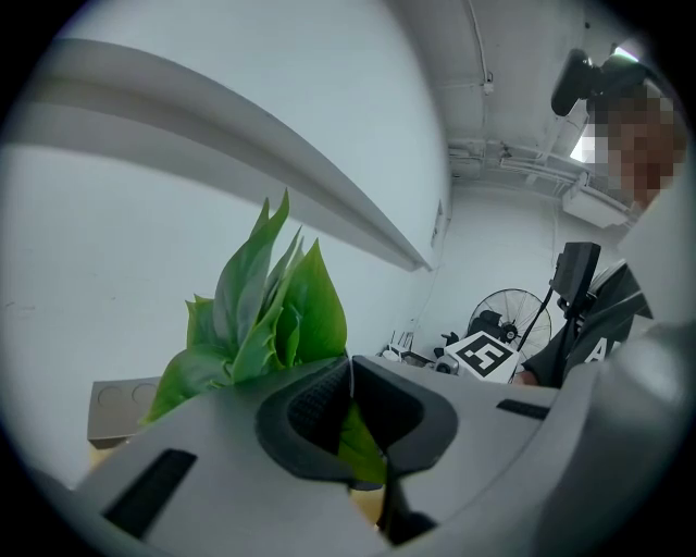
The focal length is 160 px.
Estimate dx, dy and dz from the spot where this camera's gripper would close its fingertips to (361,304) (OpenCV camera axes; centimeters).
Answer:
(8.0, 12.0, 97.7)

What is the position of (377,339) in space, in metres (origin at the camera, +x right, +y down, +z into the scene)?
(0.301, 0.631, 1.598)

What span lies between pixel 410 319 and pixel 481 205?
2.075 meters

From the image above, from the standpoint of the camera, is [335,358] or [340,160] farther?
[340,160]

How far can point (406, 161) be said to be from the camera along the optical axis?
0.719 m

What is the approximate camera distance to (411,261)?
5.682ft

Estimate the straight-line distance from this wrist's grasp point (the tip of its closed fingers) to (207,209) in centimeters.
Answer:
45.8

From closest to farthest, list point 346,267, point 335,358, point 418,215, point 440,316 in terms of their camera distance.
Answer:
point 335,358, point 346,267, point 418,215, point 440,316

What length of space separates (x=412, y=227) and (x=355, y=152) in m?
0.730

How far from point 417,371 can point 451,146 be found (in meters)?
2.774

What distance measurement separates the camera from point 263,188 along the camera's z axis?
0.403 meters

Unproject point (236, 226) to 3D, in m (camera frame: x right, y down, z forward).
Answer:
(-0.301, -0.139, 0.381)

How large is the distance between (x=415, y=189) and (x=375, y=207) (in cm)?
52.5

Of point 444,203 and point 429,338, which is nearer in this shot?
point 444,203

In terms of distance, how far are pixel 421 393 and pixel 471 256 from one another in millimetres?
2657

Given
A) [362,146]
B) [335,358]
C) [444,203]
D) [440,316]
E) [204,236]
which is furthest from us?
[440,316]

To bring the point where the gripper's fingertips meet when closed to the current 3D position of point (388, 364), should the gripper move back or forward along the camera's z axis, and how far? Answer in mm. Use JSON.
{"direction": "back", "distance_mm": 22}

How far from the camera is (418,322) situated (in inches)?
94.50

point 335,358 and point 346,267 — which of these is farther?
point 346,267

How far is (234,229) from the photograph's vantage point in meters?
0.377

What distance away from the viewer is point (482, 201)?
1966 mm

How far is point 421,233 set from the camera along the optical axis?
1.248 metres

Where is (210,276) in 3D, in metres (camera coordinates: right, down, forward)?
(-0.365, -0.004, 0.359)

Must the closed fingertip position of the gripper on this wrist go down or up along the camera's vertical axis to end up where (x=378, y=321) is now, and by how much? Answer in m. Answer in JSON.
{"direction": "down", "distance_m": 0.342}

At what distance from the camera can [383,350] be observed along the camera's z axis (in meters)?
1.881

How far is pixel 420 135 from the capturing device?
80.6cm

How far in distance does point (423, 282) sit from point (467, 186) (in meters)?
1.786
